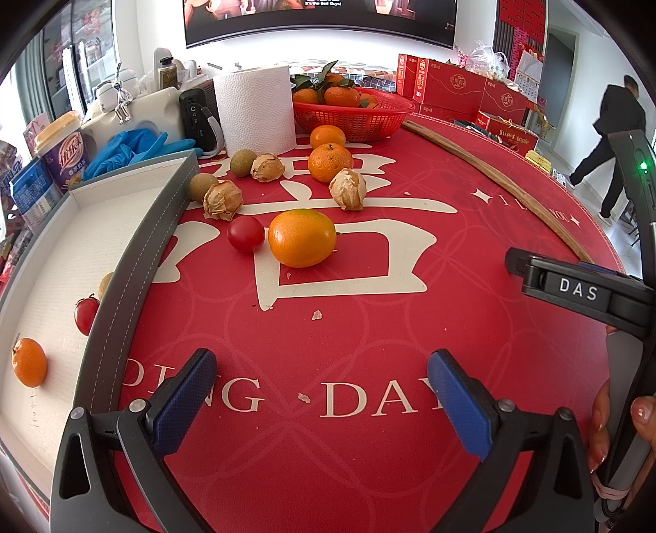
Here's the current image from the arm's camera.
> In the image, going from the orange at (301, 235) to the paper towel roll, is the direction up or down?
Up
> In the displayed image, does the paper towel roll lie down or up relative to the cherry tomato at (244, 230)?
Up
> would the paper towel roll travel farther from the camera or closer to it on its way to the orange at (301, 235)?
Closer
> Is the orange at (301, 235) narrow enough to fit in the gripper, which opens to 1.9cm? Write 1 for yes and 0 for no.
0
